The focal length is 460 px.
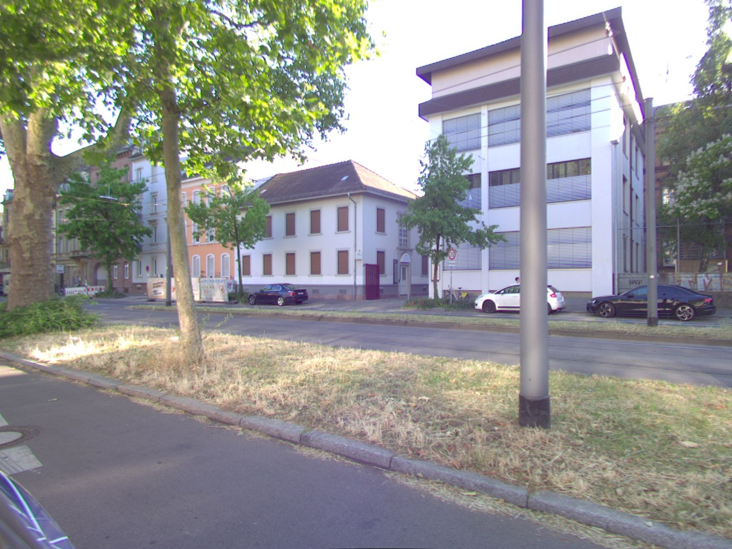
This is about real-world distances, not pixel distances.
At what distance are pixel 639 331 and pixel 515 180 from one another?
17410 millimetres

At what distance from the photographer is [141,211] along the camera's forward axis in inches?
1809

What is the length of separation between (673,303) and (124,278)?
5511 cm

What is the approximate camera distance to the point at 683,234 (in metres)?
22.6

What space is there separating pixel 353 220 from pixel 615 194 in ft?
57.8

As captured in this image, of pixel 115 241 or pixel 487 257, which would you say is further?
pixel 115 241

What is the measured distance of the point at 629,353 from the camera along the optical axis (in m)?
9.17

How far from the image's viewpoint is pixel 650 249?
40.6 feet

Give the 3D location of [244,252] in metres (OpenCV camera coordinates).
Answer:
(-10.96, -1.95, 41.68)

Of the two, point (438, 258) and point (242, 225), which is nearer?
point (438, 258)

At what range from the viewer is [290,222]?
3825 cm

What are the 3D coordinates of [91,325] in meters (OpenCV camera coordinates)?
(-7.55, 1.38, 12.90)

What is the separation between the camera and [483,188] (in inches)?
1105

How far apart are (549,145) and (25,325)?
40.7ft

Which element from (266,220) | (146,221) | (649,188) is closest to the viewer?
(649,188)

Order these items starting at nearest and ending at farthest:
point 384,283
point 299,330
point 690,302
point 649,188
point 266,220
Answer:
point 649,188, point 299,330, point 690,302, point 384,283, point 266,220

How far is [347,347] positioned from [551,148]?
754cm

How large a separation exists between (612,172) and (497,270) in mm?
8121

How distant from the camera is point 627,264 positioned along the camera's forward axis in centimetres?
3003

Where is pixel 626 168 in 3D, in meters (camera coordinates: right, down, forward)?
(17.19, -6.78, 29.47)

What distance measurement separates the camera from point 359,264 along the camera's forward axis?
33.8 meters

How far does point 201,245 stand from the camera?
4540 cm

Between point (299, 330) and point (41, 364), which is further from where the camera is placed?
point (299, 330)
